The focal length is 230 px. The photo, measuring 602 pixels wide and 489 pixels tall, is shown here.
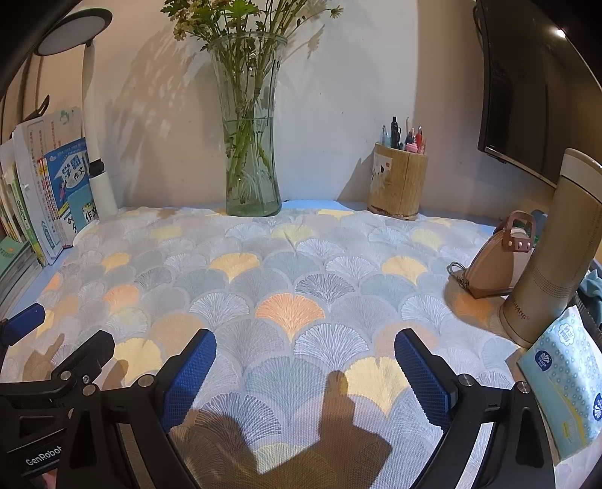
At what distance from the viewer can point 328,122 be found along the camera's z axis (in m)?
0.34

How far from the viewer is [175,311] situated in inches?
7.56

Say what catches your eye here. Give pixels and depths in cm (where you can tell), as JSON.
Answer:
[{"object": "white desk lamp", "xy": [90, 113]}, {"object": "dark monitor", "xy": [519, 94]}, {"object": "plain pale wall", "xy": [339, 94], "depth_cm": 30.8}]

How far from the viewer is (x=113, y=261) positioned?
24.7 cm

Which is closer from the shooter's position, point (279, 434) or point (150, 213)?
point (279, 434)

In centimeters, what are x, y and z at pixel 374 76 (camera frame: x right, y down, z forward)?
(12.3, -32.4, 28.3)

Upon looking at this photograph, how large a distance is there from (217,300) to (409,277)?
202 mm

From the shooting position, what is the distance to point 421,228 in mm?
322

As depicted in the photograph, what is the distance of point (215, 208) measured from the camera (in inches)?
15.34

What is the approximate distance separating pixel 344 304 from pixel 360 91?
35.0cm

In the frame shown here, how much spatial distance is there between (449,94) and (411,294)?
40.0cm

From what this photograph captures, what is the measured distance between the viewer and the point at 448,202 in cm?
42.7

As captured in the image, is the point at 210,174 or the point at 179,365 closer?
the point at 179,365

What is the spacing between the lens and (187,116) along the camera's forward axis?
0.32 m

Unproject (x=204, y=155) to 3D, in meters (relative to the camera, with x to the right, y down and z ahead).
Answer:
(-0.182, -0.205, 0.365)

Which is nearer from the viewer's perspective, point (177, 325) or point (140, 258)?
point (177, 325)

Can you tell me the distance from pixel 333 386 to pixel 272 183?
1.005 ft

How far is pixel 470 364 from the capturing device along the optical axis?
0.14 metres
